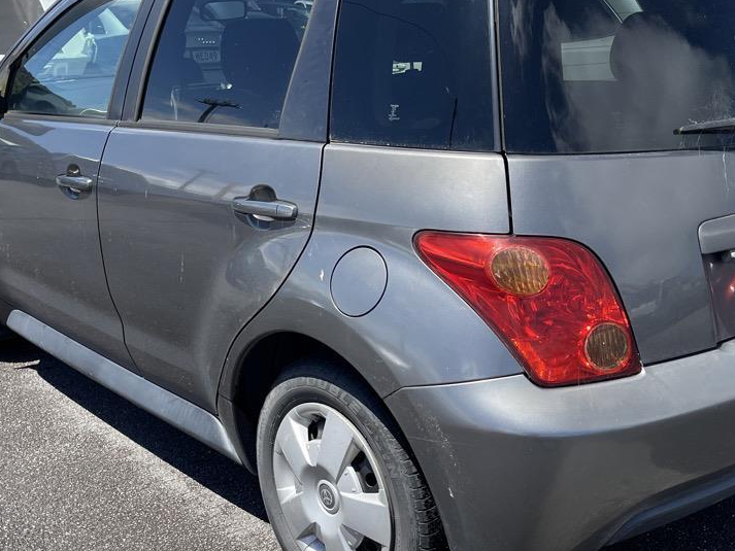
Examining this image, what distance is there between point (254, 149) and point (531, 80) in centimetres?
86

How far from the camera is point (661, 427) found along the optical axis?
7.66ft

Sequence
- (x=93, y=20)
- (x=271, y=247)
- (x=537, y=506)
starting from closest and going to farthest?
(x=537, y=506) → (x=271, y=247) → (x=93, y=20)

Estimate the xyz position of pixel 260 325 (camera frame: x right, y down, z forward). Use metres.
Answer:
(-0.29, 0.14, 2.80)

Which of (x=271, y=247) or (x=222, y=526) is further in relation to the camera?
(x=222, y=526)

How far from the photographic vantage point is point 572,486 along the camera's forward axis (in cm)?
230

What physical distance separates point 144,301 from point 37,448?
1.06 metres

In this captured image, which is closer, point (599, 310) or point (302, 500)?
point (599, 310)

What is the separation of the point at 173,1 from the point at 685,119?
5.57 feet

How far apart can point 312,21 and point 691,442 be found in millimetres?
1464

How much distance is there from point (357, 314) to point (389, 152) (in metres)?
0.41

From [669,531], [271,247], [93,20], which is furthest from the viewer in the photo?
[93,20]

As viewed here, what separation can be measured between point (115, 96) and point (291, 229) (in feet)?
3.70

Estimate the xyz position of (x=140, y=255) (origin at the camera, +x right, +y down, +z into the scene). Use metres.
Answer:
(-0.71, -0.06, 3.29)

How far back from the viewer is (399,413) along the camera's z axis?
2424 millimetres

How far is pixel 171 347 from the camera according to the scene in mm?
3263

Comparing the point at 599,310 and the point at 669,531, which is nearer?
the point at 599,310

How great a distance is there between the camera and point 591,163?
2380 millimetres

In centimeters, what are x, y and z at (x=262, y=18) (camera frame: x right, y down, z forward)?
(-30, -75, 305)

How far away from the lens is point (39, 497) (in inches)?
142

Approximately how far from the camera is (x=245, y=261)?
9.34ft

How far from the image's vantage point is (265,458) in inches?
117

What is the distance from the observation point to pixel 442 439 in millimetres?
2355
